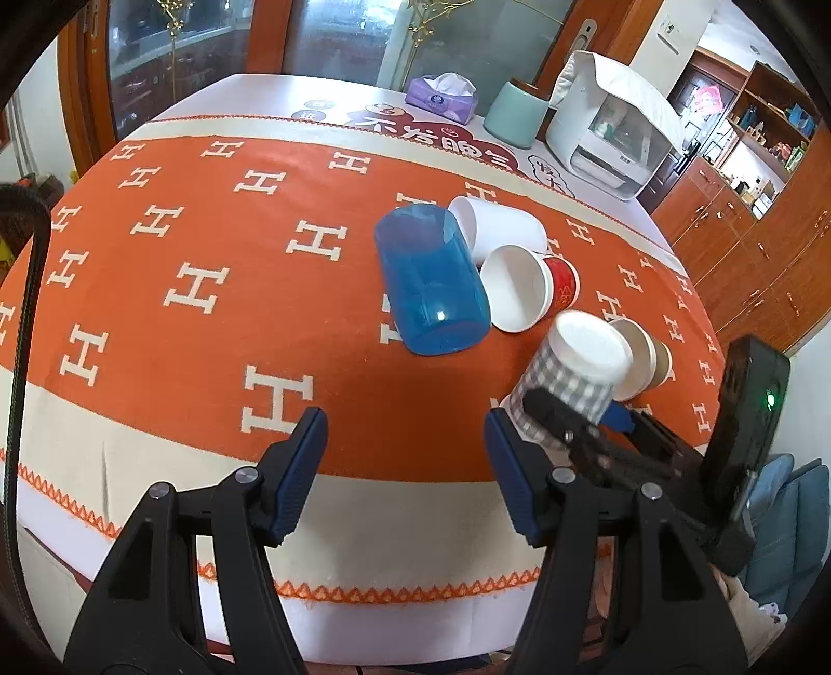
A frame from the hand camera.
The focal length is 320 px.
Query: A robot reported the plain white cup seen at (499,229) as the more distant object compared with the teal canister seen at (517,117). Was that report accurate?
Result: no
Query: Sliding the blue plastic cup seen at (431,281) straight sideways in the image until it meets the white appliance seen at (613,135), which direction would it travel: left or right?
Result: right
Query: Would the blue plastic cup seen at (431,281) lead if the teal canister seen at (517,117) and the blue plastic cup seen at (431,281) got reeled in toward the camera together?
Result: yes
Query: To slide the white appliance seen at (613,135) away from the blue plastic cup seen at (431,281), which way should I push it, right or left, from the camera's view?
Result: right
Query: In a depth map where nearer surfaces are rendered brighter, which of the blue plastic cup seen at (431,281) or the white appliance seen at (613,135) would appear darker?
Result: the white appliance
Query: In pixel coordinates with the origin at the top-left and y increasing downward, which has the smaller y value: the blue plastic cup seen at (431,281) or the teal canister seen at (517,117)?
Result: the teal canister
